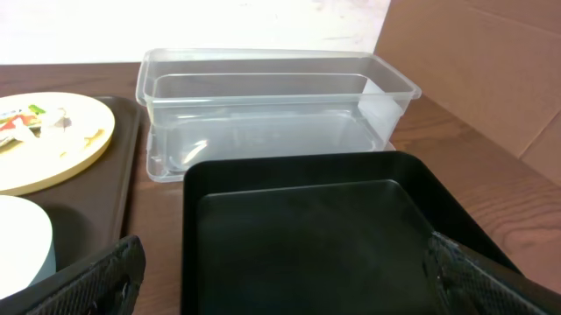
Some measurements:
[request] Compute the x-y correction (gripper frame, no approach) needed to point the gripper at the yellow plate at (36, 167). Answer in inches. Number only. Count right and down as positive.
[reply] -10.3, 2.6
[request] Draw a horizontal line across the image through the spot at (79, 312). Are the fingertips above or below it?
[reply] above
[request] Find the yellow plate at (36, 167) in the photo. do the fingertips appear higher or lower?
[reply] lower
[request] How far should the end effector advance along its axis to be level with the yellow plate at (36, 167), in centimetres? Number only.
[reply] 19.6
